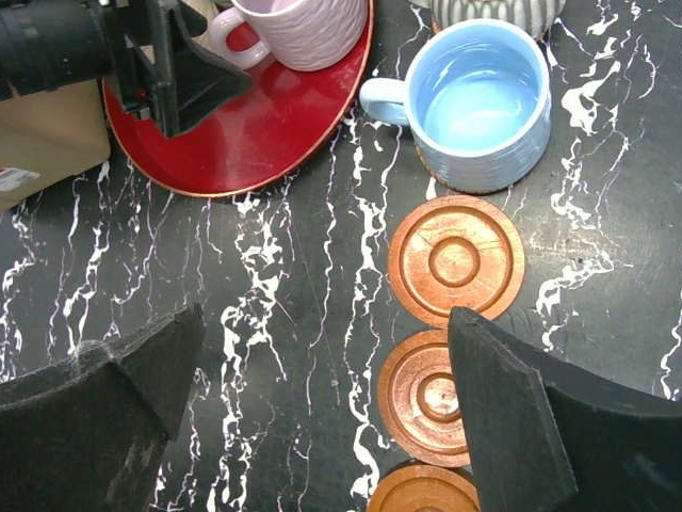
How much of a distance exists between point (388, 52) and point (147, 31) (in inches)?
8.30

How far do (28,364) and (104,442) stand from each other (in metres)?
0.569

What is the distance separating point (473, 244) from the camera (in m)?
0.370

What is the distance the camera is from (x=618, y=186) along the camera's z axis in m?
0.344

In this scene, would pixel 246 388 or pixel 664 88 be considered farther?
pixel 246 388

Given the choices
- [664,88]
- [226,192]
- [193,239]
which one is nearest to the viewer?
[664,88]

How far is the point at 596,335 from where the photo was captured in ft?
1.123

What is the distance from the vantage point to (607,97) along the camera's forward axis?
0.350 metres

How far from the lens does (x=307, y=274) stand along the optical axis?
0.428m

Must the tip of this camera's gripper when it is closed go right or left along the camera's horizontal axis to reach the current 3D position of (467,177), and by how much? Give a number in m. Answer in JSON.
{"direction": "right", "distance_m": 0.098}

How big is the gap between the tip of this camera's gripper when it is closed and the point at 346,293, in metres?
0.265

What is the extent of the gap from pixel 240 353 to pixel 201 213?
14.6 cm

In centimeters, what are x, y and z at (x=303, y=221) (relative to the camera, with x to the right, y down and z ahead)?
(-3.5, -3.2, 43.3)

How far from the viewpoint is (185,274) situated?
1.559ft

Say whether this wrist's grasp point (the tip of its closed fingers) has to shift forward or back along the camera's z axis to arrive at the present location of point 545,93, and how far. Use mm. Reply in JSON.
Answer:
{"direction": "forward", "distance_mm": 129}

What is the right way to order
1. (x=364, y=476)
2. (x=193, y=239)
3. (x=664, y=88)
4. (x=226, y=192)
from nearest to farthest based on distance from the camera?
(x=664, y=88), (x=364, y=476), (x=226, y=192), (x=193, y=239)

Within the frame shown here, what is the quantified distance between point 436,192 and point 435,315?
10.3cm

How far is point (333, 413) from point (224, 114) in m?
0.308

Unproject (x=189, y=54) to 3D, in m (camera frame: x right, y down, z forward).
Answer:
(-0.099, -0.131, 0.302)

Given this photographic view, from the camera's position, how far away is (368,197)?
16.23 inches

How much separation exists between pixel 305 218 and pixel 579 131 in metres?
0.239

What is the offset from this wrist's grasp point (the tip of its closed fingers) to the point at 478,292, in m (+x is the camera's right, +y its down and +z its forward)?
(0.116, 0.010, 0.216)

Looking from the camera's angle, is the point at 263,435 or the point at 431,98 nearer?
the point at 431,98

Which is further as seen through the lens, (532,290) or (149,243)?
(149,243)

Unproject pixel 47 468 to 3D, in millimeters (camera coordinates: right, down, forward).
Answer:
(-45, 33, 71)

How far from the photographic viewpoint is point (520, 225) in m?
0.366

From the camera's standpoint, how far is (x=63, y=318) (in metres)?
0.530
